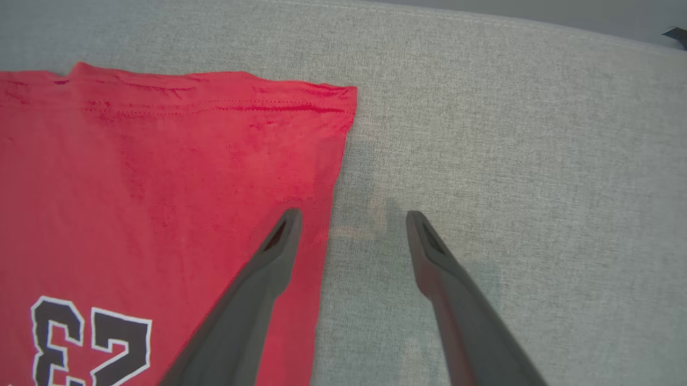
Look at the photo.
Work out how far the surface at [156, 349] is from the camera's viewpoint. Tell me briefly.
Roughly 0.16 m from the viewpoint.

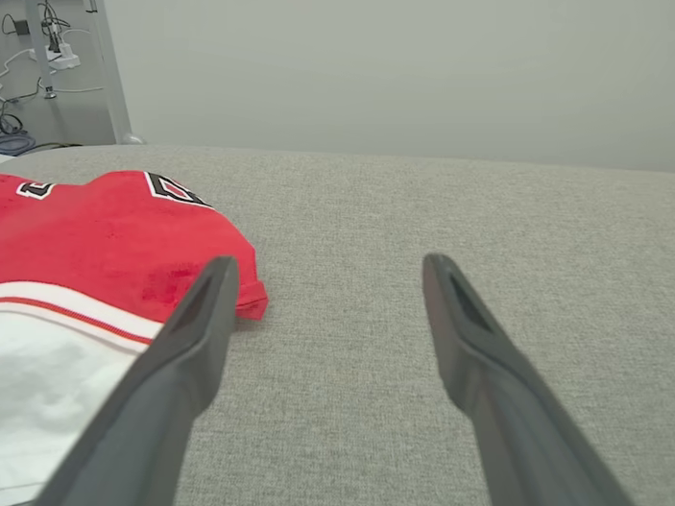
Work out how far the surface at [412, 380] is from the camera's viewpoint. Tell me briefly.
Roughly 0.24 m from the viewpoint.

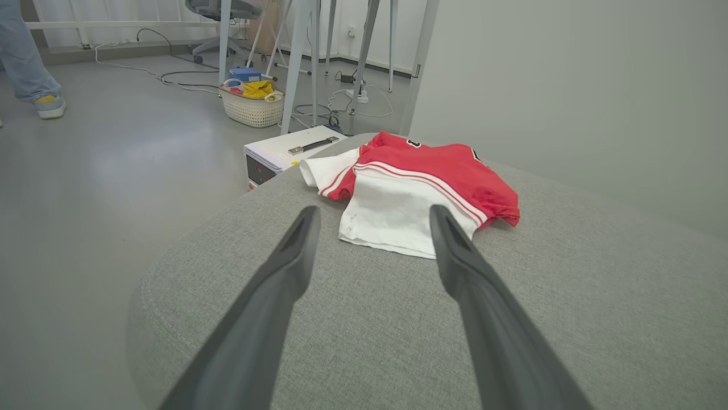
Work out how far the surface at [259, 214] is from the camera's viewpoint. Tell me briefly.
Roughly 0.31 m from the viewpoint.

